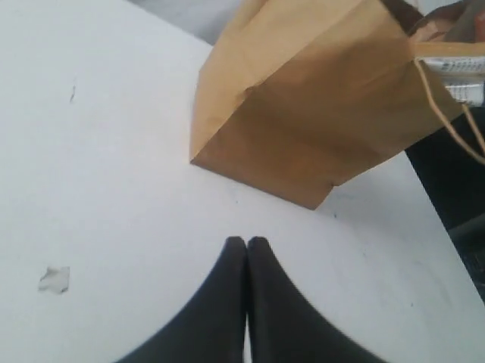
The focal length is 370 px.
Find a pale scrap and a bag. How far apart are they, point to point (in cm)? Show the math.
Pale scrap: at (54, 279), depth ~ 28.1 cm
Bag: at (318, 99), depth ~ 38.6 cm
Gap across the image ~ 26.7 cm
Depth gap = 38.6 - 28.1 = 10.5 cm
Straight-line distance = sqrt(gap across the image**2 + depth gap**2) = sqrt(26.7**2 + 10.5**2) = 28.7 cm
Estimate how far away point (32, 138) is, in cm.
34.4
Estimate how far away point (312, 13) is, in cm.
33.7
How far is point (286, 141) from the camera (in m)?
0.429
